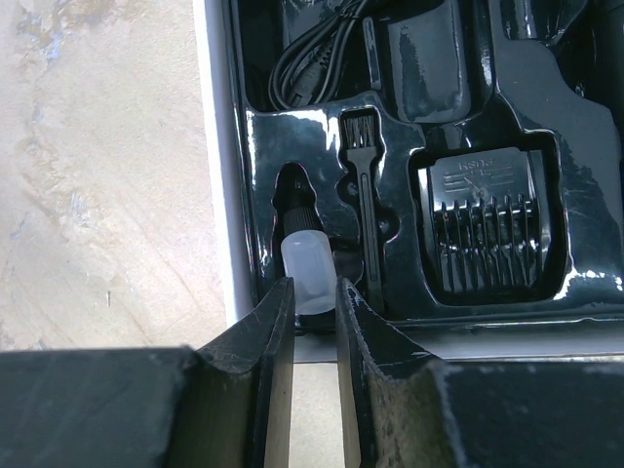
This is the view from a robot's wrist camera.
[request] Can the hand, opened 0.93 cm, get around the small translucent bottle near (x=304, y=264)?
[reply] no
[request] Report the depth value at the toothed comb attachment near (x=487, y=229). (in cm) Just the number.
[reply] 14.8
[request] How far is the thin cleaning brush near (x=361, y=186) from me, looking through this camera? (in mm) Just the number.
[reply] 155
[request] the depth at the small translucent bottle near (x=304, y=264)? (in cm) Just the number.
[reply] 15.5
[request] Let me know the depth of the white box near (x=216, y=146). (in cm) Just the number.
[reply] 16.0
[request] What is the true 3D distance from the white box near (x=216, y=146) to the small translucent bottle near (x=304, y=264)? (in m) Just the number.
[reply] 0.061
